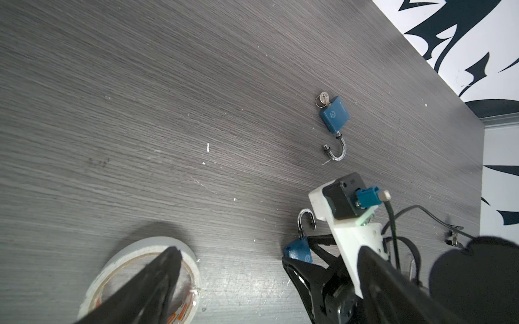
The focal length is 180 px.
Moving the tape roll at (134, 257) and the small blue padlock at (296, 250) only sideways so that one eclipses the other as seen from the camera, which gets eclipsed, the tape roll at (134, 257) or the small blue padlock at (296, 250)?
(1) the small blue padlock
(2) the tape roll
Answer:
1
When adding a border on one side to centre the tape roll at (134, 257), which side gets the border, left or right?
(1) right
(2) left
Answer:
2
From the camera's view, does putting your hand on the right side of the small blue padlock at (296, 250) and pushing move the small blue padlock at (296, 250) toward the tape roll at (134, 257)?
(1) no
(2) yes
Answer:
2
